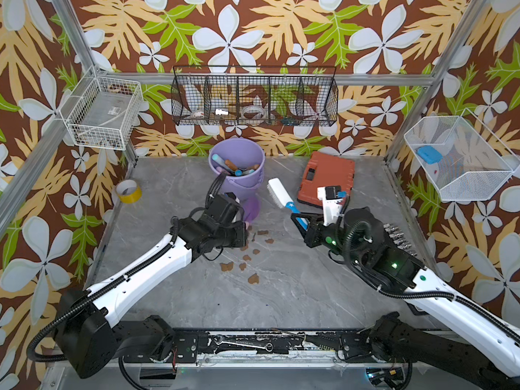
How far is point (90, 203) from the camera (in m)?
0.942
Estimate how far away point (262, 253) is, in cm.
94.2
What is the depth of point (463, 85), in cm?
83.3
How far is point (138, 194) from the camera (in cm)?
107.1
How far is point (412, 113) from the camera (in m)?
1.054
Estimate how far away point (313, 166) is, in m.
1.135
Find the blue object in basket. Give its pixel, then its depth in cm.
(429, 154), 86.8 cm
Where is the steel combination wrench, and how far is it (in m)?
(218, 340), 0.772 m
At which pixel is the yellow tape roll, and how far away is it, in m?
(128, 191), 1.113 m
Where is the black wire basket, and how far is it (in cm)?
(217, 95), 98.4 cm
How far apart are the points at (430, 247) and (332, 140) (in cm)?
56.1
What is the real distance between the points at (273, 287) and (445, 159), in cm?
68.2
